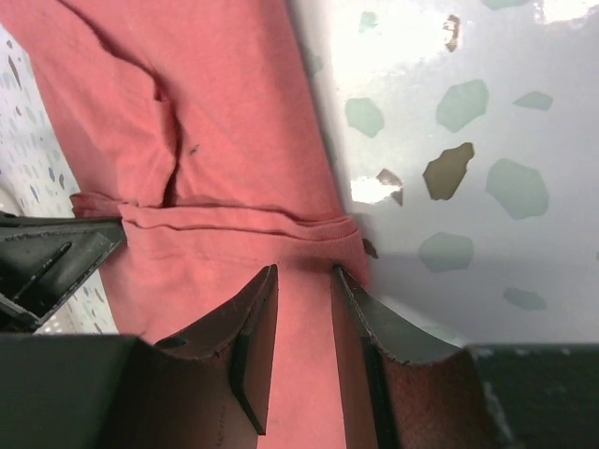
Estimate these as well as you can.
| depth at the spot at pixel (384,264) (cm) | 14 |
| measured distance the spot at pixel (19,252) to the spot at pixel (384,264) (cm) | 23 |
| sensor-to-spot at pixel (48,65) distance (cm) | 22 |
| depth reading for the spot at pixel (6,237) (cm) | 23 |
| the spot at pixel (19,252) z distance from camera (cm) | 23 |
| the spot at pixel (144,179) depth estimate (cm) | 19 |
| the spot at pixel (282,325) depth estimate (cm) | 18 |
